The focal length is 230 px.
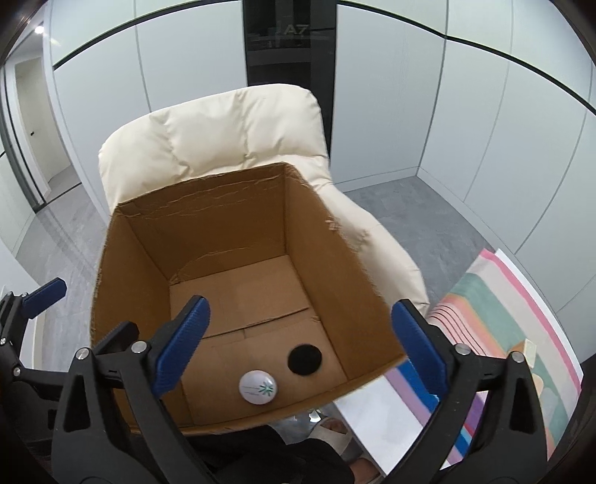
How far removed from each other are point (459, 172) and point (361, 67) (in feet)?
2.794

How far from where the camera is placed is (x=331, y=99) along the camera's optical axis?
88.0cm

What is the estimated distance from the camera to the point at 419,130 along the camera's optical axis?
1.189 m

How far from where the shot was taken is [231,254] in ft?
1.412

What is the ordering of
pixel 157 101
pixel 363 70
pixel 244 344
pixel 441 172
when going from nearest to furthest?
pixel 244 344
pixel 157 101
pixel 363 70
pixel 441 172

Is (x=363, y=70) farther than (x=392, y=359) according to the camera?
Yes

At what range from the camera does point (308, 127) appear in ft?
1.498

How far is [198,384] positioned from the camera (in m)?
0.288

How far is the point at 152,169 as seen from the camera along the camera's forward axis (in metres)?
0.386

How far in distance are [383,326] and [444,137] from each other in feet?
4.695

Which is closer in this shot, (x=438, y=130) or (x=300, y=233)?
(x=300, y=233)

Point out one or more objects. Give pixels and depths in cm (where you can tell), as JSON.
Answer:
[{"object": "pastel striped mat", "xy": [502, 320]}, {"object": "round white disc", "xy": [257, 386], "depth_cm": 28.4}, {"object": "flat matte black circle", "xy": [304, 358], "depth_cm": 33.0}, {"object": "cream quilted padded chair", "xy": [223, 138], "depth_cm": 44.4}, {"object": "open brown corrugated cardboard box", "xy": [238, 238], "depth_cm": 41.1}]

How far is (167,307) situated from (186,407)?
0.191 metres

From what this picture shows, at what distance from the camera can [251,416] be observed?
0.264 metres

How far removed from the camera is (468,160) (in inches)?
40.20

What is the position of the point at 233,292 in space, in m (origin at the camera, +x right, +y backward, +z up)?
(-0.124, -0.416, -0.109)

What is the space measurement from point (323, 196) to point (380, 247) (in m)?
0.170

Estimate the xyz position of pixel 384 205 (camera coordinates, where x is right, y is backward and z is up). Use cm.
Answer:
(49.1, -124.5, 16.9)
